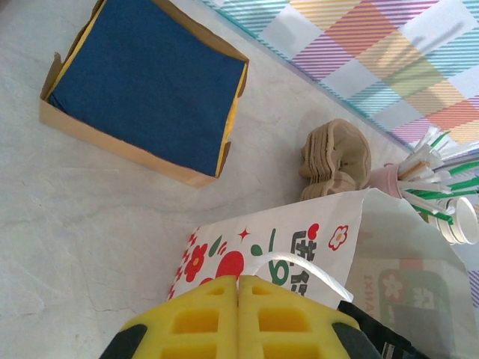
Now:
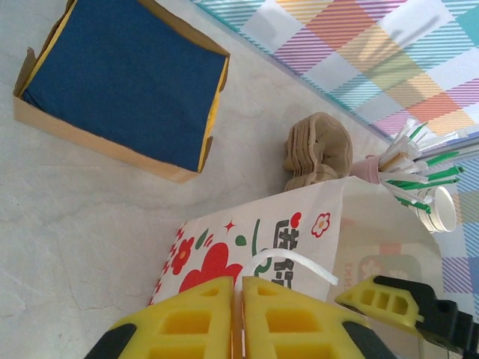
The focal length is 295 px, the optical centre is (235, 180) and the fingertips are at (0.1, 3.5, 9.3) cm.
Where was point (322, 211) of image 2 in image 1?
[340, 224]
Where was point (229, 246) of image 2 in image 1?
[244, 255]
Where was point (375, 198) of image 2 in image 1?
[396, 213]
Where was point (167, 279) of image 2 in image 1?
[180, 286]
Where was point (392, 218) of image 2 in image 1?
[413, 233]
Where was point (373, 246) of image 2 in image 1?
[393, 260]
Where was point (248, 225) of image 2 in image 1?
[263, 234]
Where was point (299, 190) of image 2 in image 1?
[317, 200]
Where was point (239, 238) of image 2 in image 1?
[255, 247]
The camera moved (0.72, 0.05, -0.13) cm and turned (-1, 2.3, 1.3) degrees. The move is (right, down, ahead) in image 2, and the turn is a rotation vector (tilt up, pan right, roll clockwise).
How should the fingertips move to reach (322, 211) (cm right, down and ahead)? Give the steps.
Match in image 1: (340, 224)
Lens distortion: too large to triangulate
Depth ~ 18.4 cm
Right of the camera = (x - centre x) * depth / focal length = (322 - 235) * 18.4 / 295 = 5.4 cm
Down from the camera = (y - centre y) * depth / focal length = (211 - 180) * 18.4 / 295 = 1.9 cm
From the fingertips = (right, down, depth) - fingertips = (5.4, 1.9, 18.4) - (0.1, 3.5, 9.3) = (5.3, -1.6, 9.1) cm
Is that point where the fingertips would close? no
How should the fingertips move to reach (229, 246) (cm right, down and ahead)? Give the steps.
Match in image 1: (244, 255)
Lens distortion: small
Corrected for the turn = (244, 255) rotated by (1, -2.3, -1.3) degrees = (234, 249)
Disparity in x = 234 - 229 = 5 px, too small to triangulate
Depth ~ 25.9 cm
Right of the camera = (x - centre x) * depth / focal length = (229 - 235) * 25.9 / 295 = -0.5 cm
Down from the camera = (y - centre y) * depth / focal length = (246 - 180) * 25.9 / 295 = 5.8 cm
From the fingertips = (right, down, depth) - fingertips = (-0.5, 5.8, 25.9) - (0.1, 3.5, 9.3) = (-0.6, 2.3, 16.6) cm
Is that point where the fingertips would close? no
